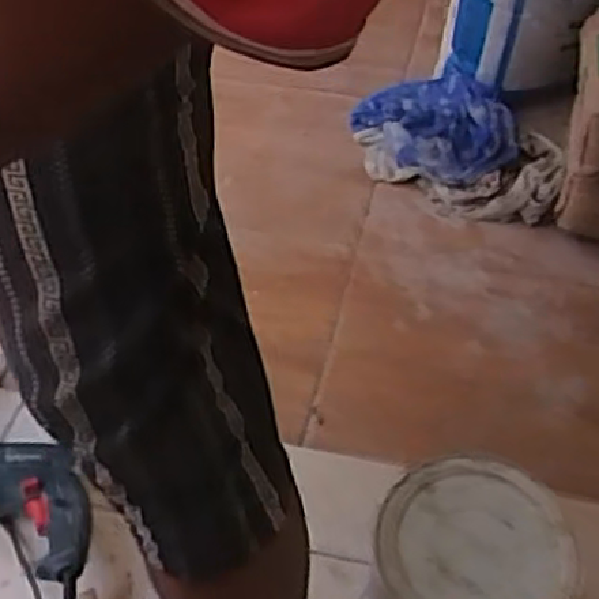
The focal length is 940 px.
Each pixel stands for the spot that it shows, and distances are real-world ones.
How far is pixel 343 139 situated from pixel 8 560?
901mm

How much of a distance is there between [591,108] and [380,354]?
19.62 inches

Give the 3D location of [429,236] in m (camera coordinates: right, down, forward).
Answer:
(0.201, -0.100, 1.441)

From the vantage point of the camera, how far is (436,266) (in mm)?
1400

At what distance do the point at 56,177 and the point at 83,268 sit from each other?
52 millimetres

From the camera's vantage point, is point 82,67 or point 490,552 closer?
point 82,67

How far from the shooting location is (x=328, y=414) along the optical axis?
1.20 m

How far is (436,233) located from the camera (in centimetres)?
144.4

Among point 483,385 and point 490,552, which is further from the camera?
point 483,385

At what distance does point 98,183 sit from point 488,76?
1.25 meters

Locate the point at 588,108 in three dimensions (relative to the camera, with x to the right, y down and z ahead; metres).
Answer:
(0.437, -0.287, 1.371)

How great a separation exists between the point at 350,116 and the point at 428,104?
0.518 feet

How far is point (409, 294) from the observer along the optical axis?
1.36 metres

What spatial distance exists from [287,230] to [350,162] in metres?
0.22

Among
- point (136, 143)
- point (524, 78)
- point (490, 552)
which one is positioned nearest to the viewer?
point (136, 143)

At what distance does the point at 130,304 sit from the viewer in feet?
1.71

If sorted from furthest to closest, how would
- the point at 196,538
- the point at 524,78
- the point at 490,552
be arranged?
the point at 524,78, the point at 490,552, the point at 196,538

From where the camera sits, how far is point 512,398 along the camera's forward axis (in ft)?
3.88

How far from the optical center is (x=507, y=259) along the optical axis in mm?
1393

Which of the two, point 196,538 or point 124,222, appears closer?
point 124,222

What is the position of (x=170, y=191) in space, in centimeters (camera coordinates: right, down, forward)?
(-7.0, -6.0, 50.8)

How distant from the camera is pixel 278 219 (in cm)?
146.6

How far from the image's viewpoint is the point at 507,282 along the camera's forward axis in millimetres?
1358
